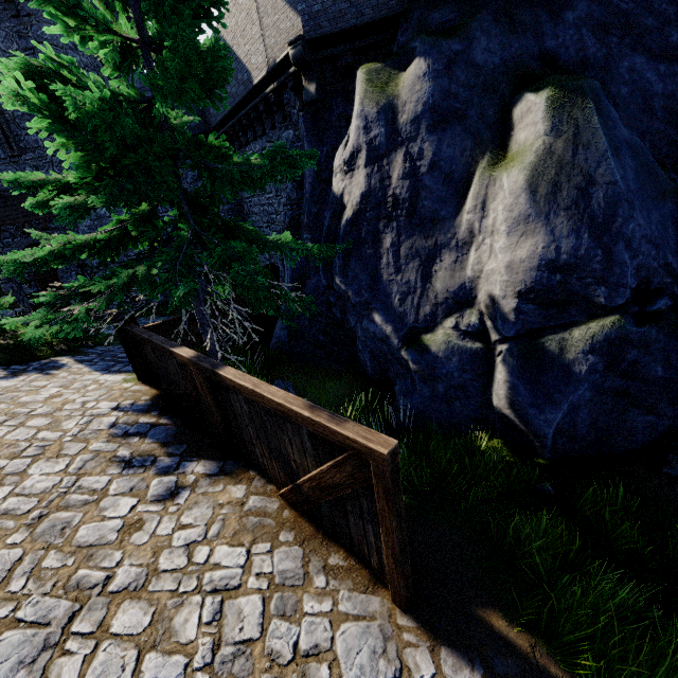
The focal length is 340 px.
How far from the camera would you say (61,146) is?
468 centimetres

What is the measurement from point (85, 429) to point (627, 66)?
1195cm

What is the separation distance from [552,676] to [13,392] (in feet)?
29.2

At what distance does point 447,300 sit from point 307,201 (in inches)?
211

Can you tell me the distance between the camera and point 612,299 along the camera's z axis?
5.50 metres

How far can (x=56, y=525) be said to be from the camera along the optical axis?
3740 millimetres

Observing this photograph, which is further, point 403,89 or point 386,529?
point 403,89

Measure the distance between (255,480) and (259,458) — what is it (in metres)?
0.31

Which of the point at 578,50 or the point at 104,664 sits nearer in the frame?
the point at 104,664

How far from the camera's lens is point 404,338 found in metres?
7.26

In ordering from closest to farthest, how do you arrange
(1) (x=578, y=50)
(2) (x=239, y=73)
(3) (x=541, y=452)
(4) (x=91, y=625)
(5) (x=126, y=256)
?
(4) (x=91, y=625) → (3) (x=541, y=452) → (1) (x=578, y=50) → (2) (x=239, y=73) → (5) (x=126, y=256)

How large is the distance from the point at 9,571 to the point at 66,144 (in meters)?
5.20

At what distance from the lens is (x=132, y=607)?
10.1 feet

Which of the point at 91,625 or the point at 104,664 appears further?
the point at 91,625

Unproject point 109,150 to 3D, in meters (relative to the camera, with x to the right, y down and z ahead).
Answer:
(-3.21, -2.63, 4.75)

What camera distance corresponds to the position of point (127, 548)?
3.55 m

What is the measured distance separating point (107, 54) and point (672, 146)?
10.5 metres

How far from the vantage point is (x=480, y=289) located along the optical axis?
6.60m

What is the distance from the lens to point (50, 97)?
5.25 metres

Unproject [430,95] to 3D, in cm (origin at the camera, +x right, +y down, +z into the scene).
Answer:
(188, -499, 696)

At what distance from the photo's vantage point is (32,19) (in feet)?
48.3

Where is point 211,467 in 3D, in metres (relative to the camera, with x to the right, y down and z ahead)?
(-1.73, 1.74, 4.59)

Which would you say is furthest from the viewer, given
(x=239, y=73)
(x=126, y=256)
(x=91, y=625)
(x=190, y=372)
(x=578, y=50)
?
(x=126, y=256)
